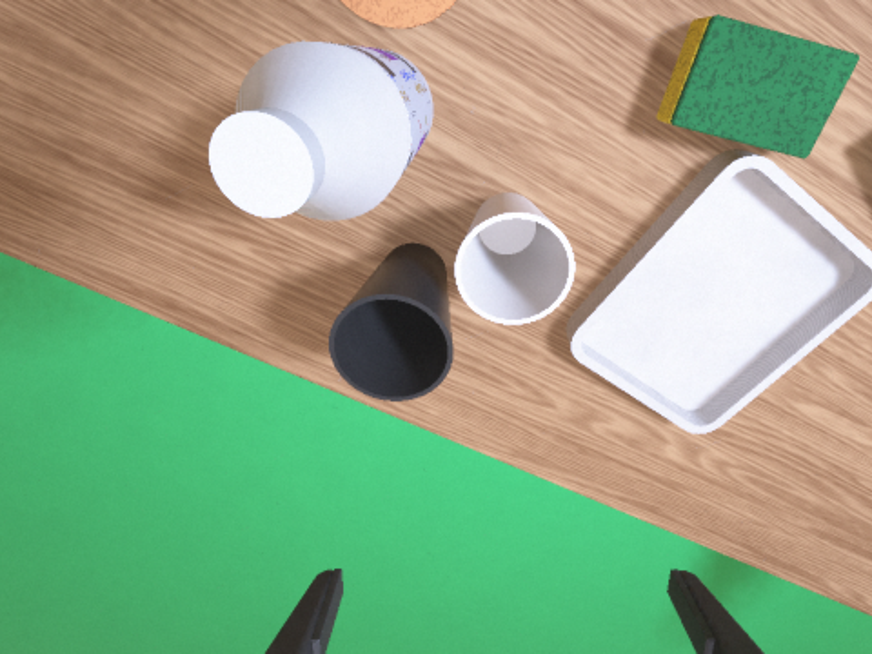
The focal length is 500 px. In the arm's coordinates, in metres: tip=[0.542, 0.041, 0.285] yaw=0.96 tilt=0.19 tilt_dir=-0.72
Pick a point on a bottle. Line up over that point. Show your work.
Bottle: pixel (346, 124)
Where the gripper would land: (488, 224)
Gap right in the image ~ -0.054 m
Gap up in the image ~ 0.083 m
Image right, in the arm's axes = (cos(yaw), sin(yaw)) = (cos(0.96), sin(0.96)) = (0.574, 0.819)
Image up, in the arm's axes = (-sin(yaw), cos(yaw)) = (-0.819, 0.574)
Move = gap right * image right + gap up * image up = -0.054 * (0.574, 0.819) + 0.083 * (-0.819, 0.574) = (-0.099, 0.003) m
New position = tip + move = (0.542, 0.041) + (-0.099, 0.003) = (0.443, 0.044) m
Length of the move = sqrt((-0.099)**2 + 0.003**2) = 0.099 m
Lined up to begin with (within 0.02 m)? 0.099 >= 0.02, so no
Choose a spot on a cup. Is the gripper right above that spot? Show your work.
Cup: pixel (513, 262)
Where the gripper would land: (488, 224)
Gap right in the image ~ 0.017 m
Gap up in the image ~ -0.023 m
Image right, in the arm's axes = (cos(yaw), sin(yaw)) = (cos(0.96), sin(0.96)) = (0.574, 0.819)
Image up, in the arm's axes = (-sin(yaw), cos(yaw)) = (-0.819, 0.574)
Move = gap right * image right + gap up * image up = 0.017 * (0.574, 0.819) + (-0.023) * (-0.819, 0.574) = (0.029, 0.001) m
New position = tip + move = (0.542, 0.041) + (0.029, 0.001) = (0.571, 0.042) m
Length of the move = sqrt(0.029**2 + 0.001**2) = 0.029 m
Lined up (within 0.02 m)? 0.029 >= 0.02, so no
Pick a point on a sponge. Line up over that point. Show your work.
Sponge: pixel (754, 86)
Where the gripper would land: (488, 224)
Gap right in the image ~ 0.149 m
Gap up in the image ~ 0.092 m
Image right, in the arm's axes = (cos(yaw), sin(yaw)) = (cos(0.96), sin(0.96)) = (0.574, 0.819)
Image up, in the arm's axes = (-sin(yaw), cos(yaw)) = (-0.819, 0.574)
Move = gap right * image right + gap up * image up = 0.149 * (0.574, 0.819) + 0.092 * (-0.819, 0.574) = (0.010, 0.175) m
New position = tip + move = (0.542, 0.041) + (0.010, 0.175) = (0.552, 0.216) m
Length of the move = sqrt(0.010**2 + 0.175**2) = 0.175 m
Lined up to begin with (within 0.02 m)? 0.175 >= 0.02, so no
